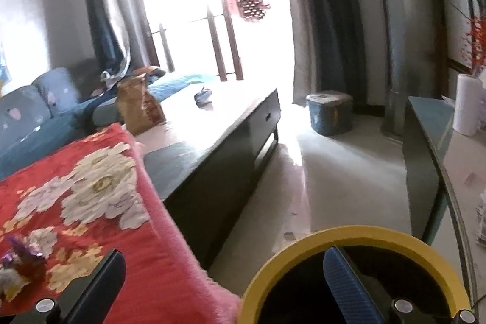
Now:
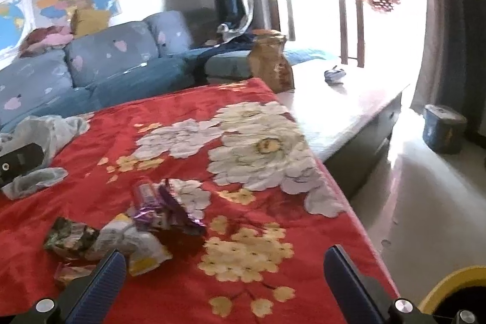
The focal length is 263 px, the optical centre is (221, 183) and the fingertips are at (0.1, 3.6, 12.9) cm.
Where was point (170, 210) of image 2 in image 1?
[20, 251]
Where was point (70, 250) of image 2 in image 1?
out of view
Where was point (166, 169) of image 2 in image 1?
[33, 223]
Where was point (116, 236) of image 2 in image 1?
out of view
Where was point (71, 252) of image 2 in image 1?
out of view
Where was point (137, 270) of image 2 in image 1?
[10, 297]
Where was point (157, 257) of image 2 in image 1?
[18, 284]
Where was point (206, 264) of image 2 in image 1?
[51, 283]
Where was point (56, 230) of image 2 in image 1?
out of view
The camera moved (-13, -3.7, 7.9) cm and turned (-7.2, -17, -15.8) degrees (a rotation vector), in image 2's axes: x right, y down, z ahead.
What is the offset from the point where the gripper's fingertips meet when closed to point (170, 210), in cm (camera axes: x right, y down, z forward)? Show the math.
Same point in image 1: (20, 251)
Lens distortion: too large to triangulate
Depth by eye ~ 24.4 cm
Right of the camera = (x - centre x) * depth / focal length = (170 - 221) * 24.4 / 263 = -4.7 cm
Down from the camera = (y - centre y) * depth / focal length = (210 - 183) * 24.4 / 263 = 2.5 cm
Offset = (right, down, depth) - fingertips = (-4.7, 2.5, 24.4) - (0.1, 3.6, 12.9) = (-4.8, -1.1, 11.5) cm
Between the fingers? no
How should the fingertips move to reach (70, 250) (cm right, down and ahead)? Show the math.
Same point in image 1: out of view, so can't triangulate
Depth by eye ~ 24.5 cm
Right of the camera ~ -16.5 cm
Down from the camera ~ 7.3 cm
Offset = (right, down, depth) - fingertips = (-16.5, 7.3, 24.5) - (0.1, 3.6, 12.9) = (-16.6, 3.7, 11.6) cm
Between the fingers? no
